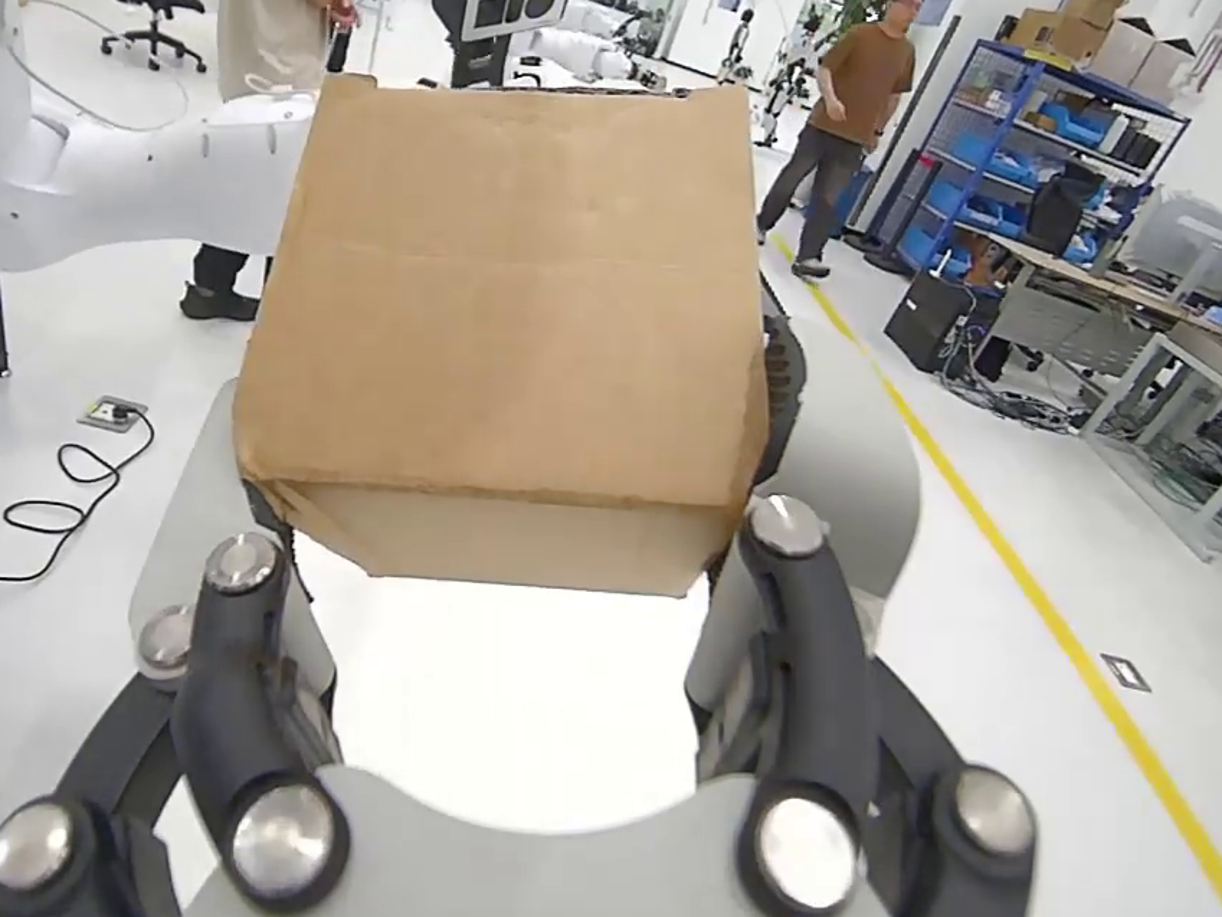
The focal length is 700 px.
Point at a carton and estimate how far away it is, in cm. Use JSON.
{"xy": [505, 344], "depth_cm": 10.9}
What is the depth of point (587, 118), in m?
0.127
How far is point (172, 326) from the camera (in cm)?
213.6
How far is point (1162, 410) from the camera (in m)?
3.285
